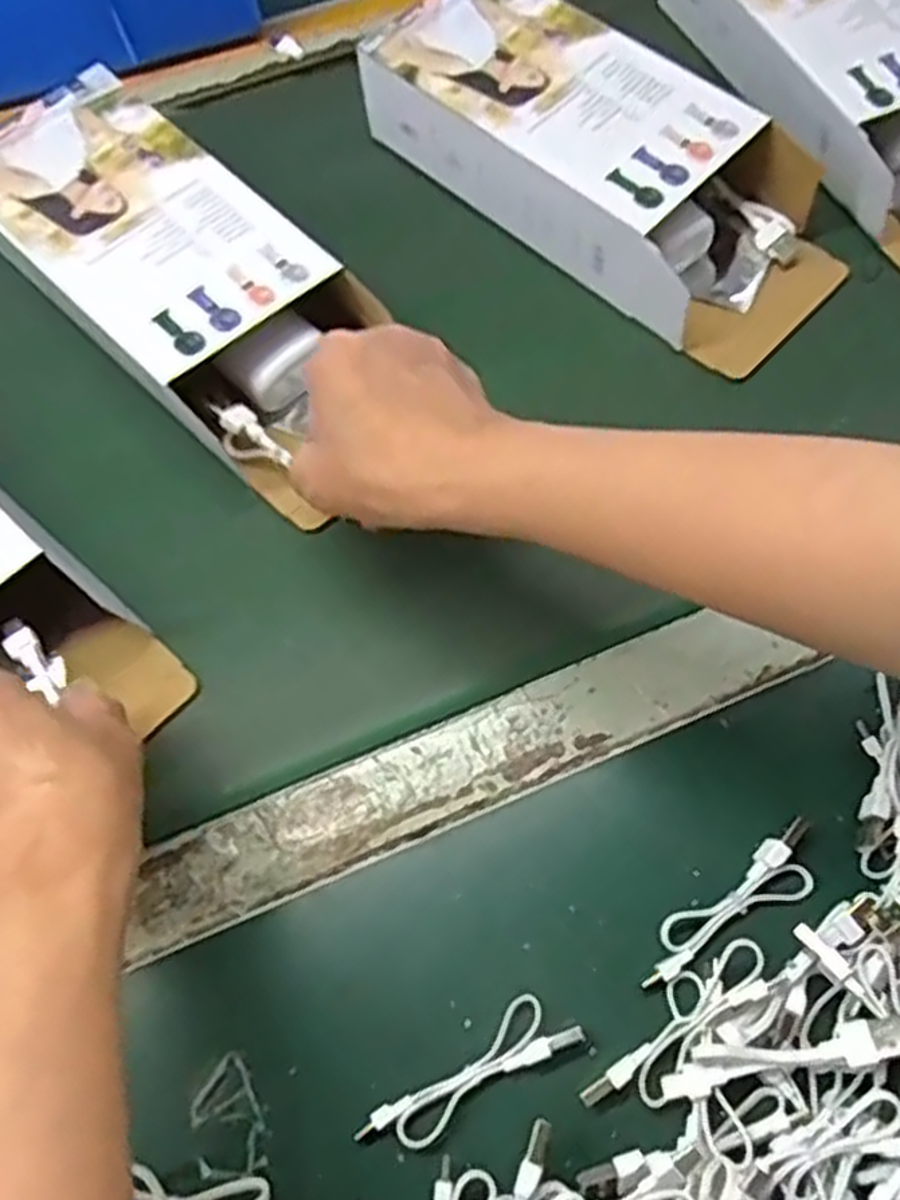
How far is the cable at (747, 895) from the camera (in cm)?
35.0
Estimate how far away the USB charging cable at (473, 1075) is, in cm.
33.0
